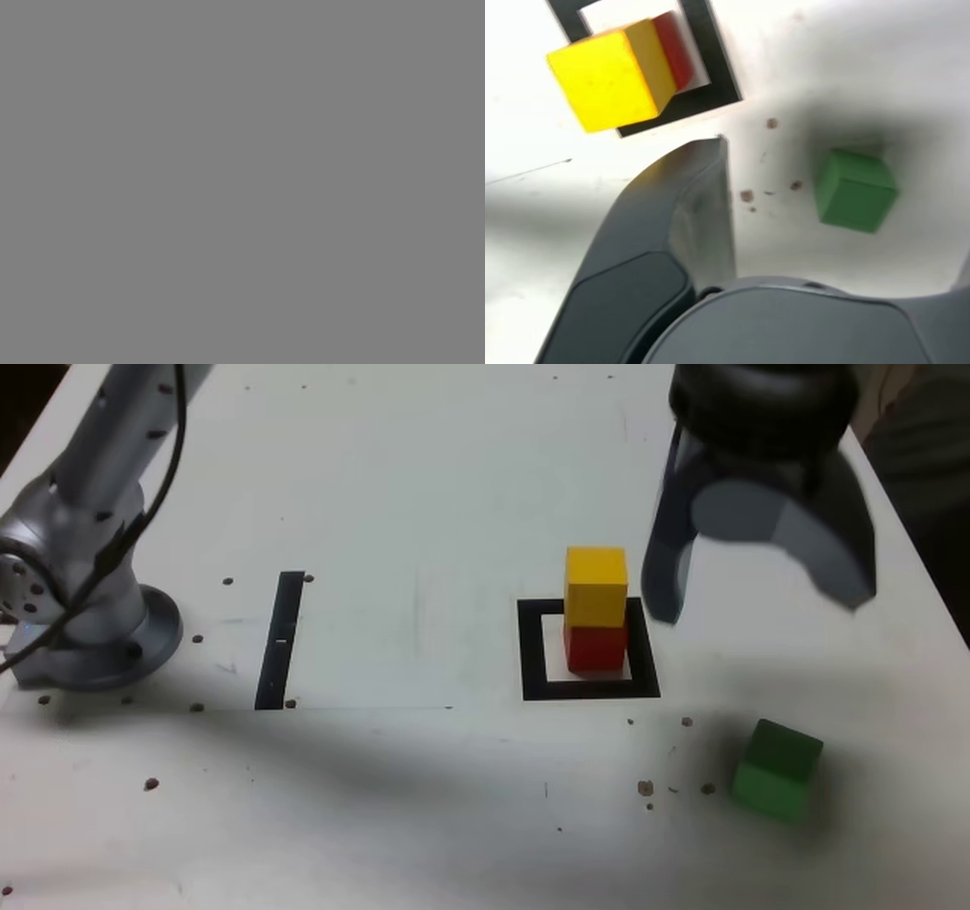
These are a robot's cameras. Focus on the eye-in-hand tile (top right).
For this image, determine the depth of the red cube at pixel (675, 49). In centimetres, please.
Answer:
19.9 cm
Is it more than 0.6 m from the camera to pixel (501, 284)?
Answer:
No
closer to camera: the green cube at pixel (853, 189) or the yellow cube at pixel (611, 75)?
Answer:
The yellow cube
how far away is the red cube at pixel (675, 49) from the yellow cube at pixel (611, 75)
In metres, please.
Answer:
0.064 m
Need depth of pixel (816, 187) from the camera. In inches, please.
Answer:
10.5 in
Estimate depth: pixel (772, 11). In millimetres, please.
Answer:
202 mm
